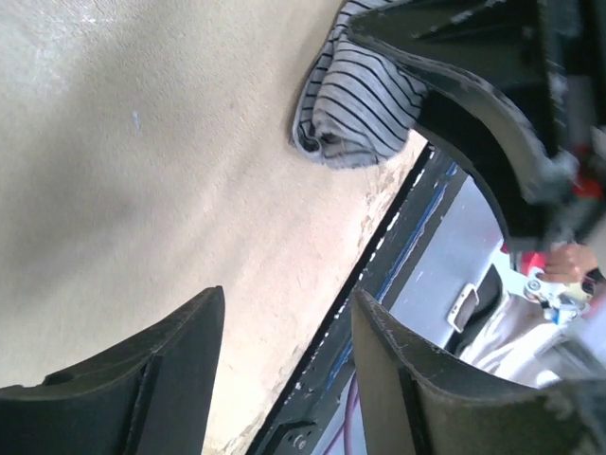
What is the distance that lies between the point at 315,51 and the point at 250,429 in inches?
11.29

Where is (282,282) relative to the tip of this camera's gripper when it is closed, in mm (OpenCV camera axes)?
(-8, 11, 122)

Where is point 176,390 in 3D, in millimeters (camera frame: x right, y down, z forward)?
(-28, 36, 91)

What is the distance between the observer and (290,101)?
0.20m

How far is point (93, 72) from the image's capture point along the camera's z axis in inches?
5.05

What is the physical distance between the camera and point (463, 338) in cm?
105.2

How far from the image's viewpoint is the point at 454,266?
606mm

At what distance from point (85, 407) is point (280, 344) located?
0.858 ft

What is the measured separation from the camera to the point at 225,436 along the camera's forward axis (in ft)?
0.99

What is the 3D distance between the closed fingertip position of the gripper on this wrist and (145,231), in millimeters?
67

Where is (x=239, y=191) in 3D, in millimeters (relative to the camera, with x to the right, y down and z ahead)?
(-31, -17, 202)

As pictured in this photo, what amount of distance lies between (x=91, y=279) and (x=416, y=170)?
0.29 m

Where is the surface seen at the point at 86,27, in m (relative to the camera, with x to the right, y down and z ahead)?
(-0.065, -0.060, 0.122)

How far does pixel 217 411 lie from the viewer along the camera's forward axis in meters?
0.28

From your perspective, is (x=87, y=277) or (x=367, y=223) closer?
(x=87, y=277)

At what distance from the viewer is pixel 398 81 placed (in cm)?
18.1

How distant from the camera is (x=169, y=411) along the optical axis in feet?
0.28

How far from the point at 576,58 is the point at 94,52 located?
0.517 ft

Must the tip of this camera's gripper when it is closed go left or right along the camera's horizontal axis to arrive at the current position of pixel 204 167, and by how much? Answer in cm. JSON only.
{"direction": "left", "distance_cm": 3.7}

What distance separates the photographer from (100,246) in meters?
0.16

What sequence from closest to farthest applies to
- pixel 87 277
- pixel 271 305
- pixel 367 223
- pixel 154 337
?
pixel 154 337 < pixel 87 277 < pixel 271 305 < pixel 367 223

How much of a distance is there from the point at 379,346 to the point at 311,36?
0.518ft

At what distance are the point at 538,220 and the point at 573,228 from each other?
2.5 cm

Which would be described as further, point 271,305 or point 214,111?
point 271,305

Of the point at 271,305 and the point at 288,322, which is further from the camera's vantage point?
the point at 288,322

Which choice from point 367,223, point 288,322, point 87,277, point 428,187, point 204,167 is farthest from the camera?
point 428,187

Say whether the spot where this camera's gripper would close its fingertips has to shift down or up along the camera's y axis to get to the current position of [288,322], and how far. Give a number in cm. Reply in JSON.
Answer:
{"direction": "down", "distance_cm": 4.5}
